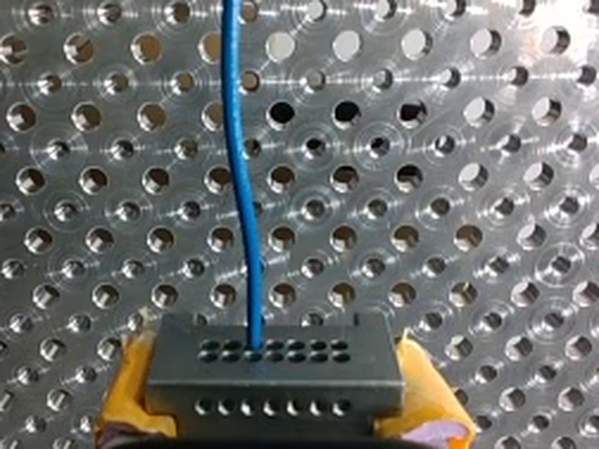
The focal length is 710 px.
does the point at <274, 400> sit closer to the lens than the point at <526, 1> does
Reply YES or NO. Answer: YES
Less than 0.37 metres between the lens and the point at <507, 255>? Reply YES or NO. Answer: YES
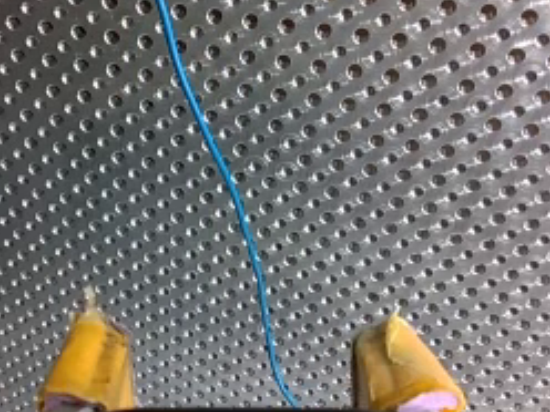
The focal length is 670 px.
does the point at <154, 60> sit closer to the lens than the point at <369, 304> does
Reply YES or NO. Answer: YES
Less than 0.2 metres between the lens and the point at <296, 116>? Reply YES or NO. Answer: NO
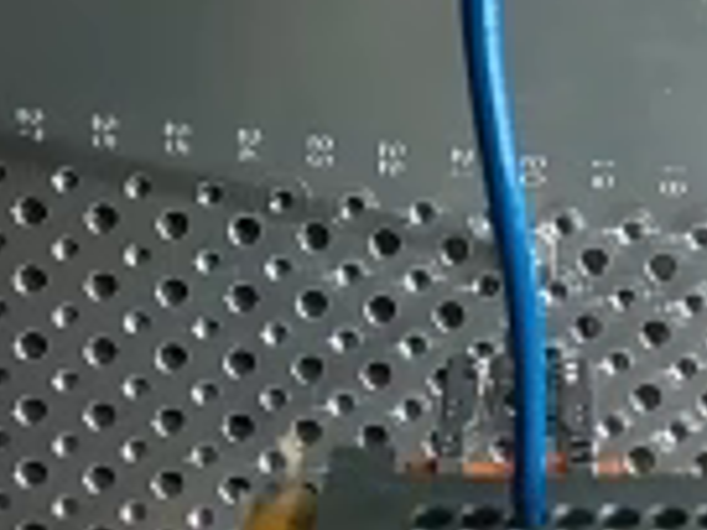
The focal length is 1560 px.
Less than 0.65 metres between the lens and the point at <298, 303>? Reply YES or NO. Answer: YES
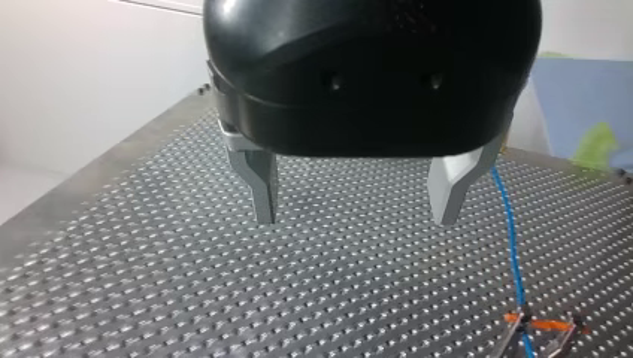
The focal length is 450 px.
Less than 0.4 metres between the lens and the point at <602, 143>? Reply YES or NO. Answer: NO
